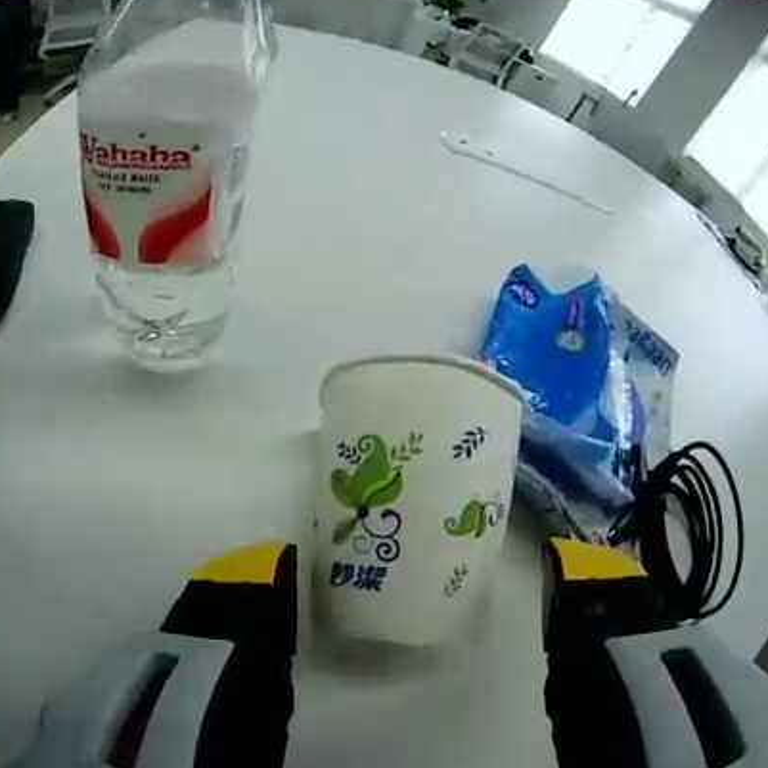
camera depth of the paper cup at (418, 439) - 9.5cm
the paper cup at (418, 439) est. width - 5.1cm
